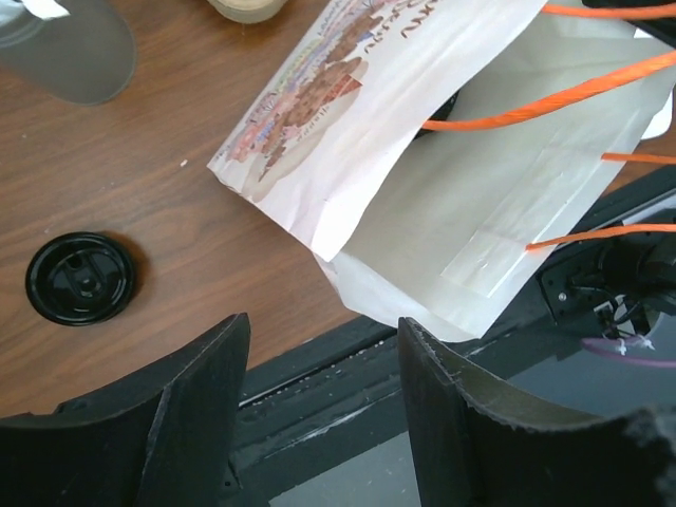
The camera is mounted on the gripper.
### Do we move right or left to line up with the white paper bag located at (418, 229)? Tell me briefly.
Hmm, right.

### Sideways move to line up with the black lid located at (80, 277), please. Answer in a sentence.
It's 24.7 centimetres left.

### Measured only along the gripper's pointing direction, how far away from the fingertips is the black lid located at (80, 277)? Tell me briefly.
Roughly 17.0 centimetres.

